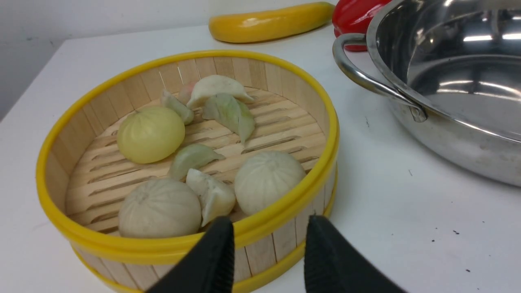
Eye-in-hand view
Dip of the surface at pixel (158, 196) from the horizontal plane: 15 degrees
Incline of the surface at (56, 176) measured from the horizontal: 86 degrees
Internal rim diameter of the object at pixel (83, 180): 0.218 meters
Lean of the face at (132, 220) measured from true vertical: 48 degrees
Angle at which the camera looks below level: 42 degrees
